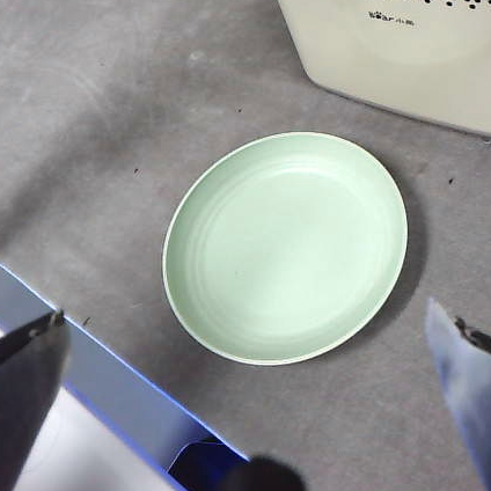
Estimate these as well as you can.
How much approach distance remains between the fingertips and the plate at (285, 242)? 274mm
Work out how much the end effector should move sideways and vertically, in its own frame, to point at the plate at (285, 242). right 27mm / down 96mm
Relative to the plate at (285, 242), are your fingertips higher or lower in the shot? lower
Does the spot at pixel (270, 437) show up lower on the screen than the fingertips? yes
